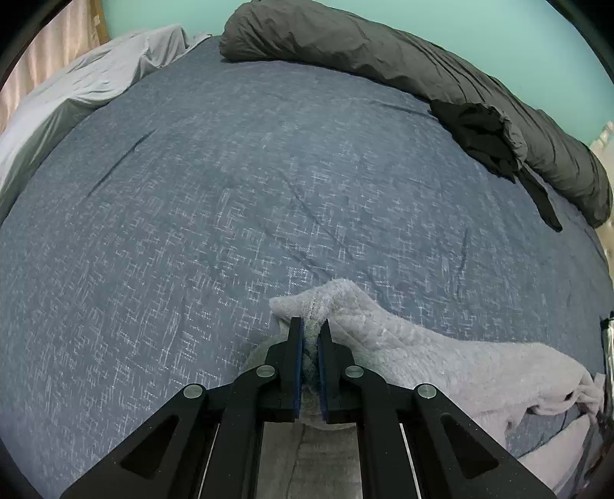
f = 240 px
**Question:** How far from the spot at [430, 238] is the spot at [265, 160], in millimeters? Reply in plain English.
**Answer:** Roughly 234 mm in a straight line.

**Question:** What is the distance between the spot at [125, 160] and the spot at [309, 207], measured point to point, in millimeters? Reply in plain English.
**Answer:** approx 300 mm

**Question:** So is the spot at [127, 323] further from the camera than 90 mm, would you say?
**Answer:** yes

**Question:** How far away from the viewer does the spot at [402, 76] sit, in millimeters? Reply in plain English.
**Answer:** It's 452 mm away.

